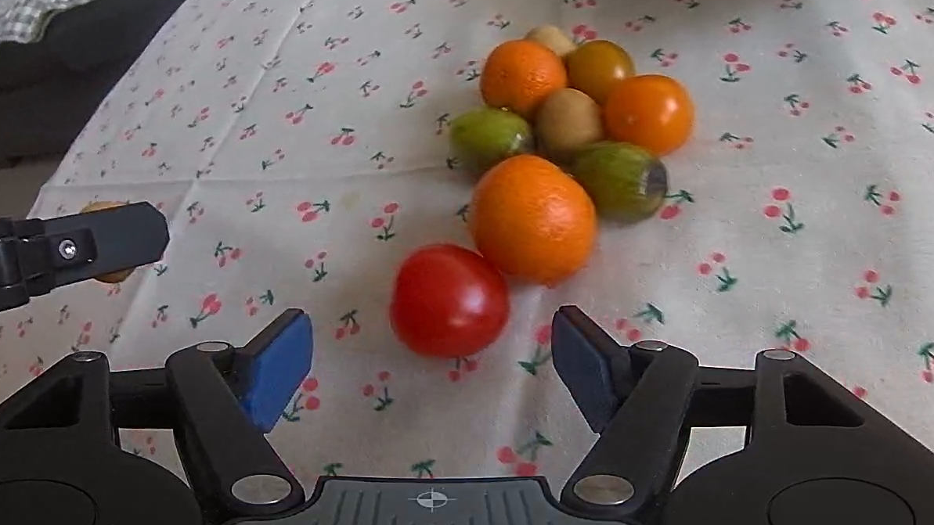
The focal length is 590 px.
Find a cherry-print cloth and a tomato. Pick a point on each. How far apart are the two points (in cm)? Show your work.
Cherry-print cloth: pixel (861, 207), depth ≈ 16.3 cm
Tomato: pixel (452, 303), depth ≈ 17.6 cm
Gap across the image ≈ 14.5 cm
Depth gap = 17.6 − 16.3 = 1.3 cm
Straight-line distance = √(gap across the image² + depth gap²) = √(14.5² + 1.3²) = 14.6 cm
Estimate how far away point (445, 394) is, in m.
0.182
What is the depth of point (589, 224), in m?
0.181
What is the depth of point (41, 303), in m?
0.299
